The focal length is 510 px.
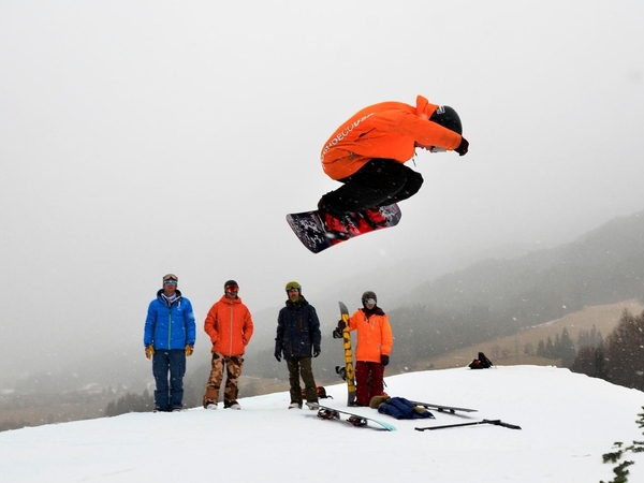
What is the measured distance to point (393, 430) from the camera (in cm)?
670

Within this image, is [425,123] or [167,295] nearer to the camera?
[425,123]

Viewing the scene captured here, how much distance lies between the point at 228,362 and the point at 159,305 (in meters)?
1.56

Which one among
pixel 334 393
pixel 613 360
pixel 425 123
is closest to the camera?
pixel 425 123

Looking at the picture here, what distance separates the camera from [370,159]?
19.1ft

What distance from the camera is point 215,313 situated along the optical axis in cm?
918

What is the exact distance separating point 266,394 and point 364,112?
8.26m

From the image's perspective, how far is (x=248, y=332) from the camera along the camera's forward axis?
9.45 m

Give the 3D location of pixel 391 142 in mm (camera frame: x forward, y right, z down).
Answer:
(5589, 751, -1077)

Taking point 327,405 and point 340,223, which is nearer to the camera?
point 340,223

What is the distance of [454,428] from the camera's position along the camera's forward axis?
7123 mm

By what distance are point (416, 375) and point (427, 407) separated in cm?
743

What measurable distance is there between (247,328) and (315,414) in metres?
2.11

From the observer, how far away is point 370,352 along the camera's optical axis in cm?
925

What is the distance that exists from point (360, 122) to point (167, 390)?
579 cm

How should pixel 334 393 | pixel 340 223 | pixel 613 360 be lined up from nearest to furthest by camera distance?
pixel 340 223, pixel 334 393, pixel 613 360

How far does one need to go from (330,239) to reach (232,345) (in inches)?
116

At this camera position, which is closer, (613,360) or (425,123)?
(425,123)

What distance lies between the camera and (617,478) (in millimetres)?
3154

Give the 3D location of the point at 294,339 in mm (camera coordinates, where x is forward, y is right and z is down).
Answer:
(9082, -483, 1732)

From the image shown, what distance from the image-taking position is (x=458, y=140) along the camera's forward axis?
5.53 metres

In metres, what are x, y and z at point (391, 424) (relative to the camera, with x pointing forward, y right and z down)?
(7.26, 0.97, 2.58)

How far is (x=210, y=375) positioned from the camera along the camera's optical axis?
892 centimetres
